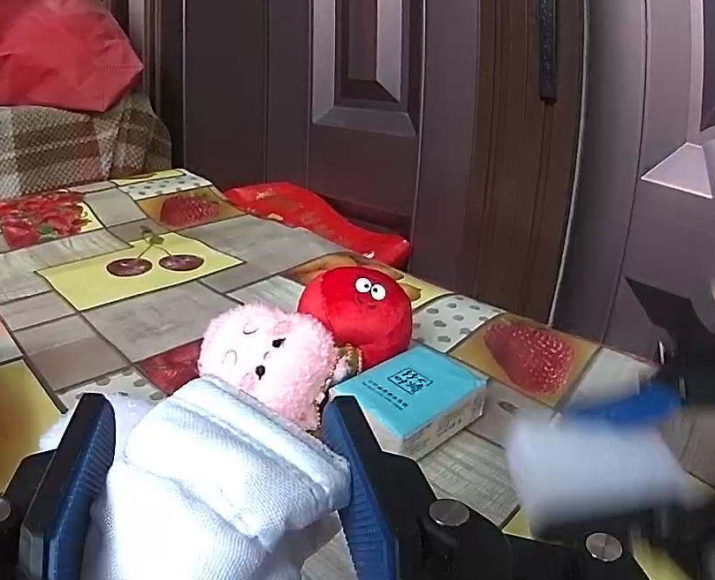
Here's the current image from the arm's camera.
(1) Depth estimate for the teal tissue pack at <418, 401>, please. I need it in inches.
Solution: 10in
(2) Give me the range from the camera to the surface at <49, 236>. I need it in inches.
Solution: 19in
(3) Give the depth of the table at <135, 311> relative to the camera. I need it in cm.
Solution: 37cm
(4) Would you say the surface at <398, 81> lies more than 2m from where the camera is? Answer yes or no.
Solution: no
